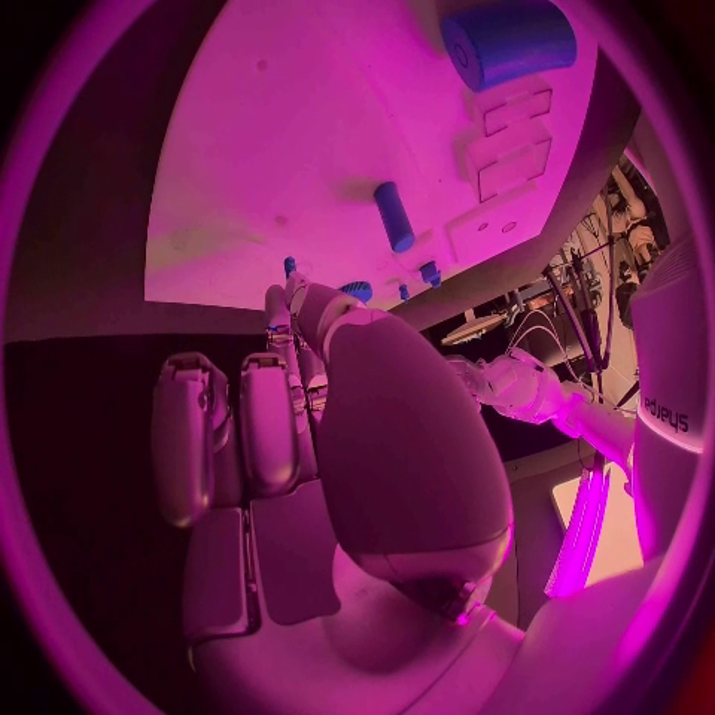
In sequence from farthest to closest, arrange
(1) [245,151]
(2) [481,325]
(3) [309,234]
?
(2) [481,325], (3) [309,234], (1) [245,151]

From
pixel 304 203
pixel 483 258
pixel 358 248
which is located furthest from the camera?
pixel 483 258

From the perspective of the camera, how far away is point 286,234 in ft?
0.472

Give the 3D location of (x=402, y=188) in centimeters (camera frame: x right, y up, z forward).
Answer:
(3.9, 10.3, 13.0)

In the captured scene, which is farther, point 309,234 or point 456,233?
point 456,233

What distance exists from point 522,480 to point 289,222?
3.106m

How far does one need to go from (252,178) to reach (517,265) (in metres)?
0.531

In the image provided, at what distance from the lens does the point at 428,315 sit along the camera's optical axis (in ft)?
1.894

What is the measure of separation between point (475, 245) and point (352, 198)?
7.73 inches

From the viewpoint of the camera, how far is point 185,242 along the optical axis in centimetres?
10.7

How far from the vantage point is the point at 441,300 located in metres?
0.468

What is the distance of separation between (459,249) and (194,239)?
28.9 cm

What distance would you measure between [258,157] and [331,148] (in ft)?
0.133

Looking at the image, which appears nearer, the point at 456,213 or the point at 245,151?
the point at 245,151

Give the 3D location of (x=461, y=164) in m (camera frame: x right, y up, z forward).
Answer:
(0.084, 0.119, 0.114)

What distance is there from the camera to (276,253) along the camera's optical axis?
163 millimetres

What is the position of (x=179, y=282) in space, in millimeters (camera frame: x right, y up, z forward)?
(-159, 55, 140)

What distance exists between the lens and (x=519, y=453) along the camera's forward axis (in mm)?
2254

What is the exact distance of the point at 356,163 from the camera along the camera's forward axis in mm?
102

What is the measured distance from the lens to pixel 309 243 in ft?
0.537

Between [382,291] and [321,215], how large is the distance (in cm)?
19.1

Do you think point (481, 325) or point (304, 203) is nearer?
point (304, 203)

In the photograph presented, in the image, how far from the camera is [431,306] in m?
0.496
